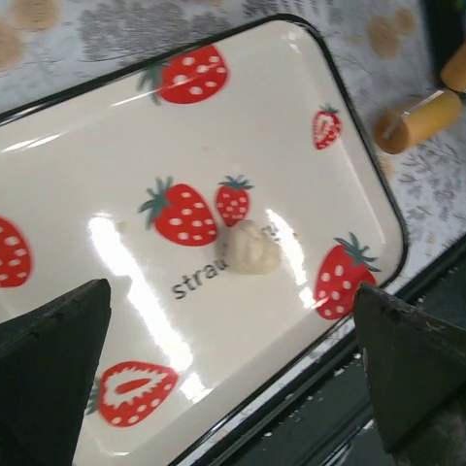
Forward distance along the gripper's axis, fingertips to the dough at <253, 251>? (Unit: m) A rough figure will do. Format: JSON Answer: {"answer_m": 0.12}
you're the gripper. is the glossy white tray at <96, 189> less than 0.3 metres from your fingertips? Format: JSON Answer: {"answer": true}
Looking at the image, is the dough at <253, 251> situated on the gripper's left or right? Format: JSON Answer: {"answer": "right"}
